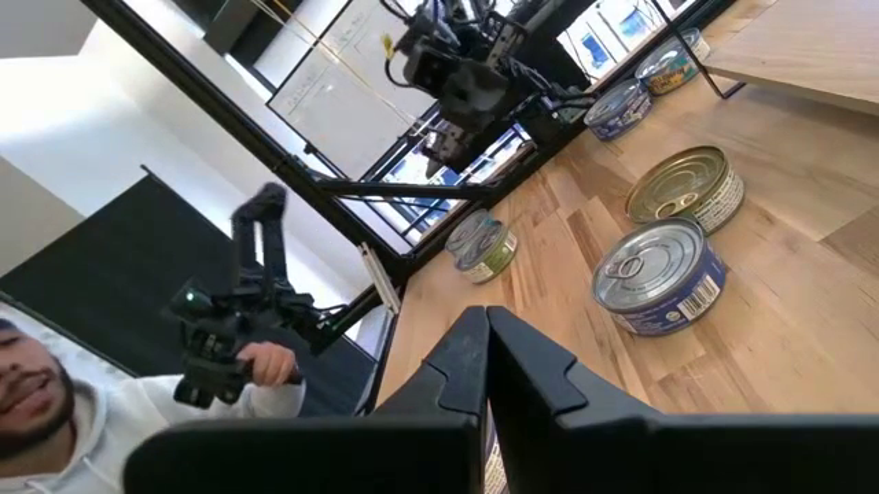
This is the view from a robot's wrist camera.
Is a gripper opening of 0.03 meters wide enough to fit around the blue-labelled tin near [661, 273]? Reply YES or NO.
NO.
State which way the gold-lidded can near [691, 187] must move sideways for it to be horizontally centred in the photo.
Left.
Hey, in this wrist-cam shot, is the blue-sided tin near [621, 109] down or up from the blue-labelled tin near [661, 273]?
Up.
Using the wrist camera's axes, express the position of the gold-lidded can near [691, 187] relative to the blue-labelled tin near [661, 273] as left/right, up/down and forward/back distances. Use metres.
0.046 meters right / 0.065 meters up / 0.047 meters forward.
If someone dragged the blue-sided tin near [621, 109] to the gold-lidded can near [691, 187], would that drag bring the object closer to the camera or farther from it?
Closer.
